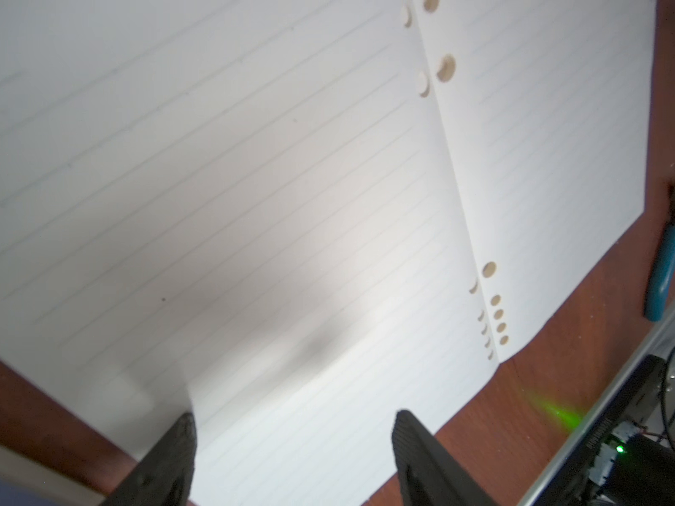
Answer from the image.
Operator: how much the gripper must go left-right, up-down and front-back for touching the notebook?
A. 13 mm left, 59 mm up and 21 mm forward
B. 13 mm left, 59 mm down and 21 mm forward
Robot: A
